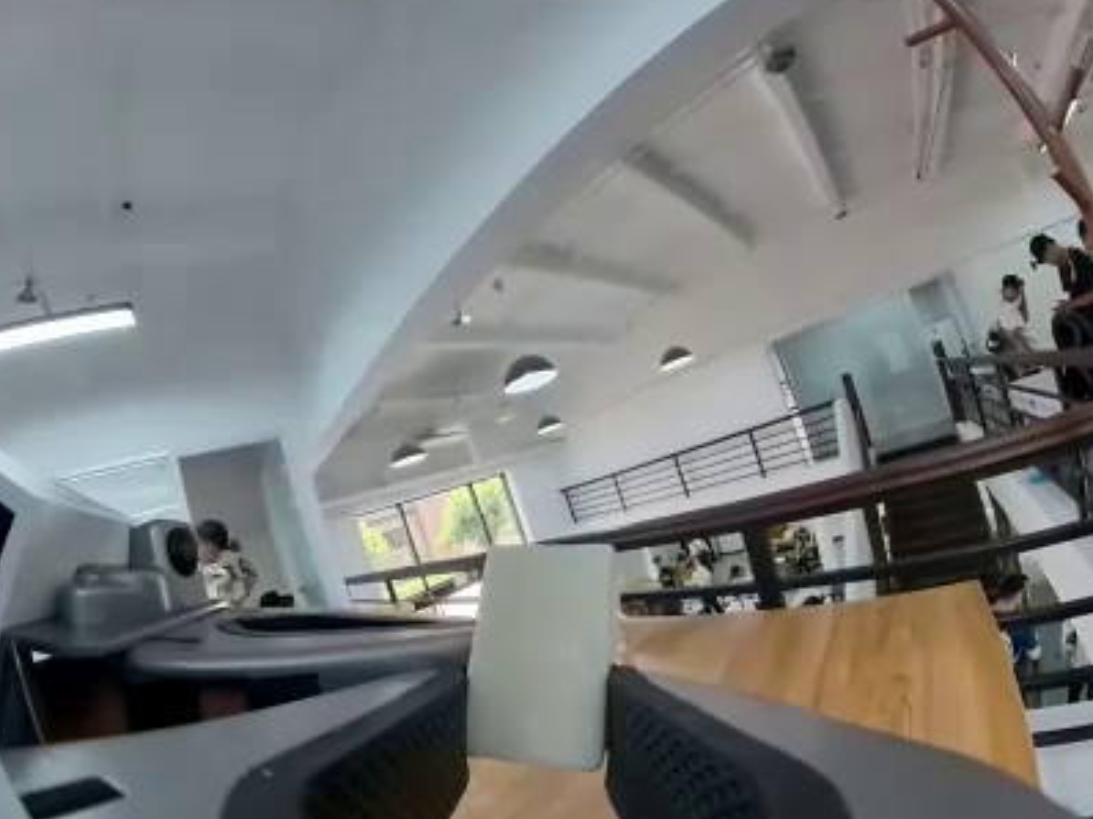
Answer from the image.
Across, is the food at (547, 652) bigger than 6.6 cm? True or false? false
Estimate the distance between the camera and the food at (547, 652). (in centimetres) about 10.0 cm
